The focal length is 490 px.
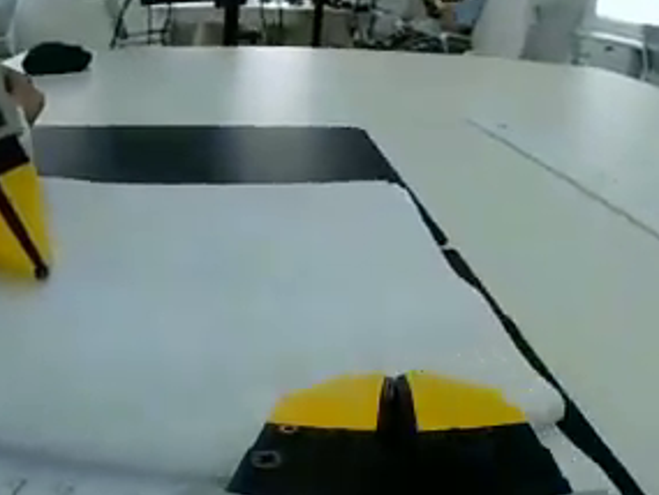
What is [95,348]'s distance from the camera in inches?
5.79

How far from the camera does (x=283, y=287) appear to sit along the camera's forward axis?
0.616 feet

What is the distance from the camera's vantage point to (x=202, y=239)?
21.6cm

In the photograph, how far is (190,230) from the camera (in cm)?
22.2

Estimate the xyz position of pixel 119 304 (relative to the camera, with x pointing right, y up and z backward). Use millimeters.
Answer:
(-77, -24, -169)

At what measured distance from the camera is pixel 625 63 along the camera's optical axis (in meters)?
2.47

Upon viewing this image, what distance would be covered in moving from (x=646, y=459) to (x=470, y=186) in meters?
0.21

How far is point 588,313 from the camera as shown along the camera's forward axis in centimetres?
17.7

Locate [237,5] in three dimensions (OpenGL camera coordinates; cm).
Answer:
(-21.7, 51.5, -96.6)

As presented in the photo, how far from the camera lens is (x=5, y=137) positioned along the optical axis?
18.9cm

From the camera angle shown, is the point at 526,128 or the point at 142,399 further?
the point at 526,128

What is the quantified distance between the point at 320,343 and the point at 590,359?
9.4 centimetres

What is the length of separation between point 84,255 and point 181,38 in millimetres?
2047

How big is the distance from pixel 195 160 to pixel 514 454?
0.878 feet

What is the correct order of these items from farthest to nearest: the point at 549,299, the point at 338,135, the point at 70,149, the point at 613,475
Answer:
the point at 338,135
the point at 70,149
the point at 549,299
the point at 613,475

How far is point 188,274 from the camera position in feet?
0.62

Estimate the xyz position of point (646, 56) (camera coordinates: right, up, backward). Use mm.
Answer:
(1904, 1084, -2333)

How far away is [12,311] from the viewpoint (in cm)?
15.4

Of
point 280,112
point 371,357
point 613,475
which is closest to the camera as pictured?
point 613,475

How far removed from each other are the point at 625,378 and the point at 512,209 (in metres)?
0.14

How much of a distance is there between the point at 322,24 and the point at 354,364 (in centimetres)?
197.6

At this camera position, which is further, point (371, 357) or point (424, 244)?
point (424, 244)

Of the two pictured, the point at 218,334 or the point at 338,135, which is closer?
the point at 218,334
